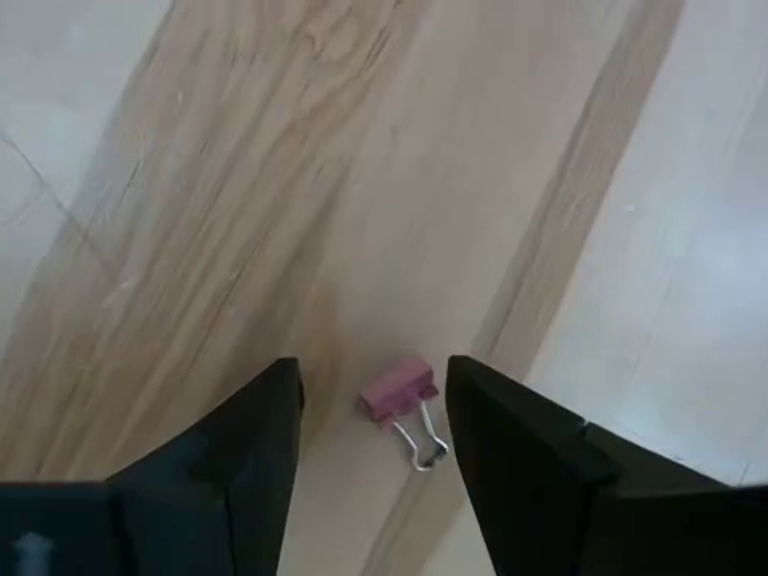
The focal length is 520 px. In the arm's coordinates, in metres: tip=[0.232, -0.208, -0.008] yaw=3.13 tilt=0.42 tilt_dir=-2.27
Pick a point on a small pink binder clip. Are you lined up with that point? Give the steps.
Small pink binder clip: at (399, 392)
Spot straight below the gripper: (375, 382)
Error right in the image ~ 0.005 m
Error up in the image ~ -0.002 m
Image right, in the arm's axes = (cos(yaw), sin(yaw)) = (cos(3.13), sin(3.13)) = (-1.000, 0.012)
Image up, in the arm's axes = (-sin(yaw), cos(yaw)) = (-0.012, -1.000)
Move = error right * image right + error up * image up = 0.005 * (-1.000, 0.012) + (-0.002) * (-0.012, -1.000) = (-0.005, 0.002) m
New position = tip + move = (0.232, -0.208) + (-0.005, 0.002) = (0.227, -0.206) m
Distance to move = sqrt((-0.005)**2 + 0.002**2) = 0.005 m
Lined up (within 0.02 m)? 0.005 < 0.02, so yes
